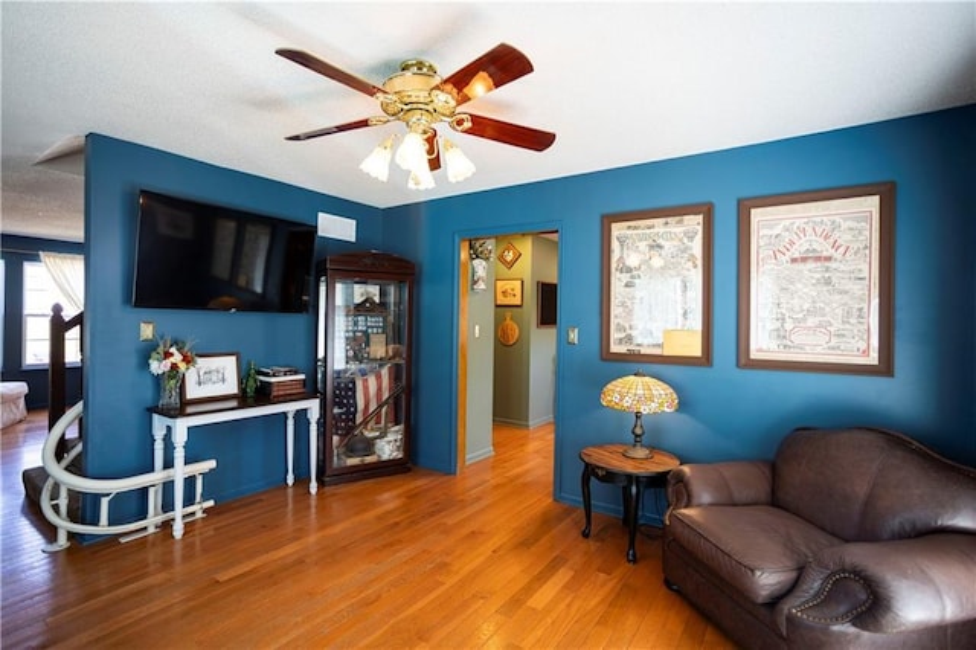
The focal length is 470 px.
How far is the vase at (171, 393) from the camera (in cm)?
294.7
